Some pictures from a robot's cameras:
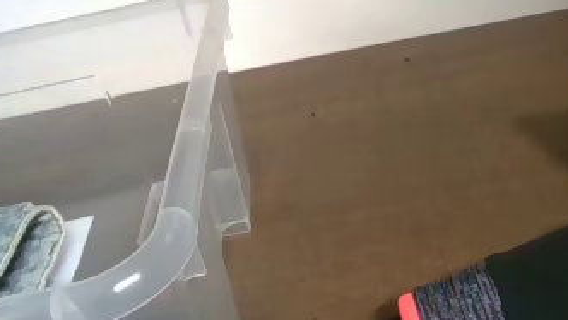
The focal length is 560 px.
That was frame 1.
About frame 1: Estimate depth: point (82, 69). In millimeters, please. 359 millimetres
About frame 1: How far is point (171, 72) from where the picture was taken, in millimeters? 362 millimetres
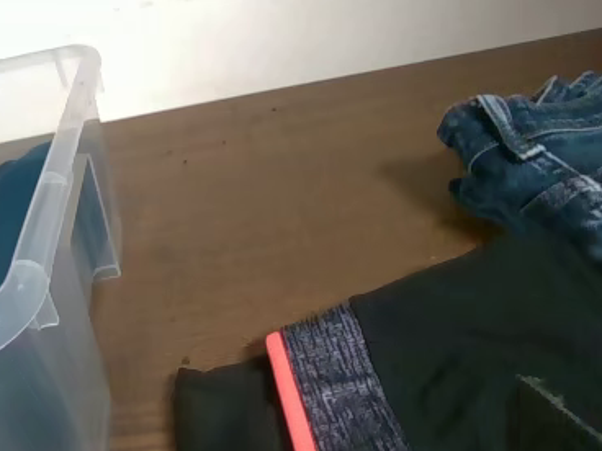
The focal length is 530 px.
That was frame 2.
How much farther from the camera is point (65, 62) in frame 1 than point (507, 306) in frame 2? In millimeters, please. 95 millimetres
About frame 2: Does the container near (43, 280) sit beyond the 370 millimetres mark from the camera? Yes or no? no
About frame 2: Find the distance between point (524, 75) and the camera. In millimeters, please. 569 millimetres
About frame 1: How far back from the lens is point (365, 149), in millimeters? 432 millimetres
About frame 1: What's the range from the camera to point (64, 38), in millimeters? 348 millimetres
